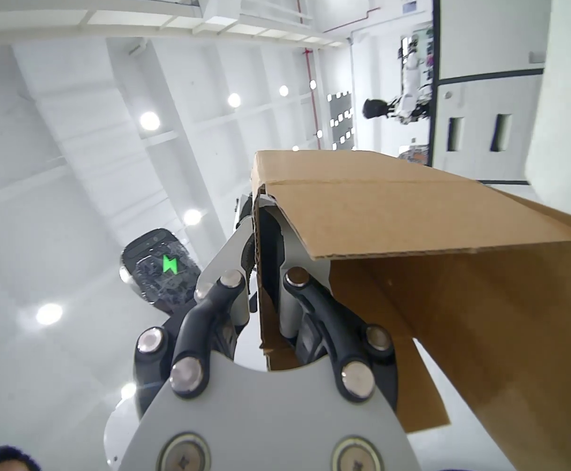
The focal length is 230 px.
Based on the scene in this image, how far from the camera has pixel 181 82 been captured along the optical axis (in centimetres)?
412.1

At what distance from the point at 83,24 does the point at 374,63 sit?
5939 mm

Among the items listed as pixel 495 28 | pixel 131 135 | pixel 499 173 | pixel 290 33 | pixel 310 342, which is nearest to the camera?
pixel 310 342

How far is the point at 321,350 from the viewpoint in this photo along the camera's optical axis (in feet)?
0.246

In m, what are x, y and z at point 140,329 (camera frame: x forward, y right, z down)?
(3.987, -2.614, 1.689)

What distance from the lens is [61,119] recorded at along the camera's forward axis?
10.551 ft

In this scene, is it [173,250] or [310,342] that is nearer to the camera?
[310,342]

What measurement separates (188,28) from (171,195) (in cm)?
306.5

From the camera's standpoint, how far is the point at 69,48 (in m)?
3.148

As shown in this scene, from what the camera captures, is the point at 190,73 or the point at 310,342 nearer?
the point at 310,342

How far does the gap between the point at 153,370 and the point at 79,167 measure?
486.4cm

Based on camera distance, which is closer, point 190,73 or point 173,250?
point 173,250

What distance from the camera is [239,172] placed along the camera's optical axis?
4975 mm

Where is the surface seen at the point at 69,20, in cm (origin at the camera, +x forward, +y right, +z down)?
(261.9, -308.8, -307.3)

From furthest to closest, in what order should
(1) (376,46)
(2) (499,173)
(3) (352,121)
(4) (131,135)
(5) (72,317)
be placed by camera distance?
(3) (352,121) → (1) (376,46) → (4) (131,135) → (5) (72,317) → (2) (499,173)

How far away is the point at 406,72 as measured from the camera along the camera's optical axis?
4.889 feet

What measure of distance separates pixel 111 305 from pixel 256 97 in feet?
17.026

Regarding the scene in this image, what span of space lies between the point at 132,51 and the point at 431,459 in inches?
240.61

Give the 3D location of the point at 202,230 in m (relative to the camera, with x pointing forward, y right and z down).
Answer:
(4.649, -1.740, -0.093)

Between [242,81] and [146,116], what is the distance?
7.227 feet

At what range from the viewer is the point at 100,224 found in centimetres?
360.6

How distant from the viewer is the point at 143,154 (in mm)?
4034

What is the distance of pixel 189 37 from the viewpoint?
367.4cm
